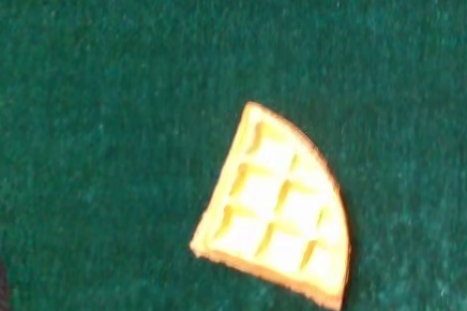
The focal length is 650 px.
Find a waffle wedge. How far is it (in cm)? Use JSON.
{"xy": [276, 210], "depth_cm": 33.5}
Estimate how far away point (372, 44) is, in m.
0.376
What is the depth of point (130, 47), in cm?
36.9
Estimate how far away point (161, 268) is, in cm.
36.0
